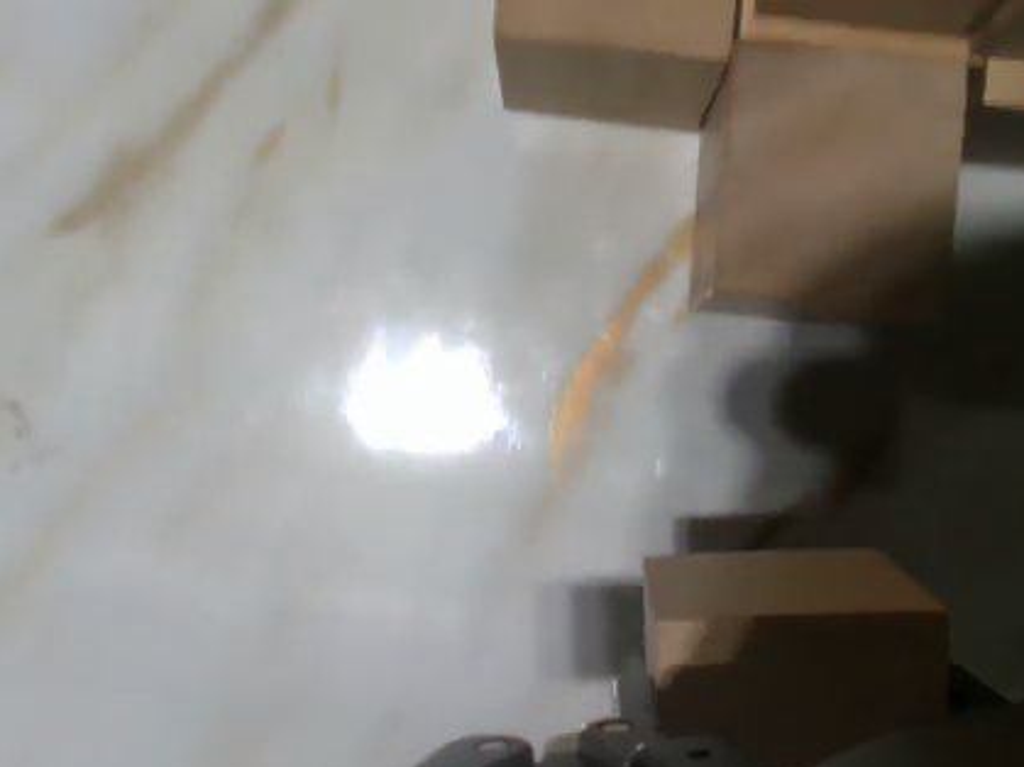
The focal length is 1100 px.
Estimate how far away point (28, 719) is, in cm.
32.7
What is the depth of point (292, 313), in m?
0.324
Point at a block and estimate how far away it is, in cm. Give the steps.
Location: (607, 59)
Opposite edges: (499, 65), (727, 65)
Size in the image = 727 − 499 = 228 px
Physical size ≈ 5.8 cm
Distance from the camera = focal length × physical size / size in the image = 1100 × 5.8 / 228 = 28.0 cm
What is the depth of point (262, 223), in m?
0.323
